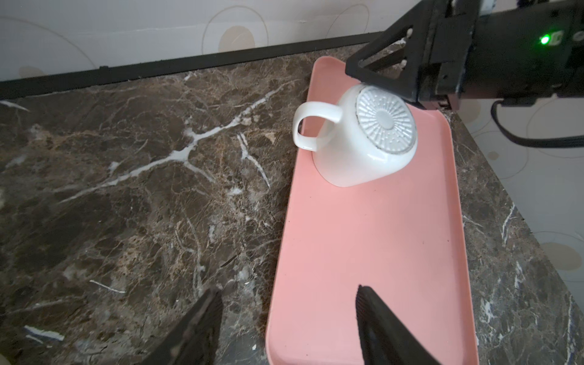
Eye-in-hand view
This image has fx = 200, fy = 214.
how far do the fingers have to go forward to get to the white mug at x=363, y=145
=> 0.12 m
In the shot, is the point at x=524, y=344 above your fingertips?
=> No
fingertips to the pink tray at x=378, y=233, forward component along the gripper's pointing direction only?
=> 0.15 m
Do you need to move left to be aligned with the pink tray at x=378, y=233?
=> No
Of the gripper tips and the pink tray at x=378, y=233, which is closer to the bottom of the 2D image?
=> The gripper tips
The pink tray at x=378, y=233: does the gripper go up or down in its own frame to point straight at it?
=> Down
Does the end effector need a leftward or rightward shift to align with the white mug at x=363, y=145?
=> Right
